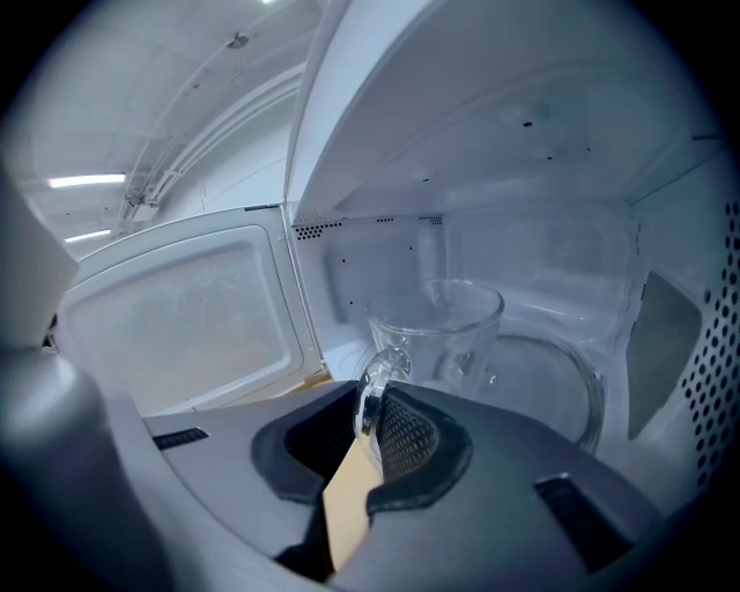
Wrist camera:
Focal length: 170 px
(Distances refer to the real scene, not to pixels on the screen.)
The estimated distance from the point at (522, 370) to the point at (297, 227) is 30 cm.
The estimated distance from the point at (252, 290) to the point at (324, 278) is 9 cm.
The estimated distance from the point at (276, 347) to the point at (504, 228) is 36 cm.
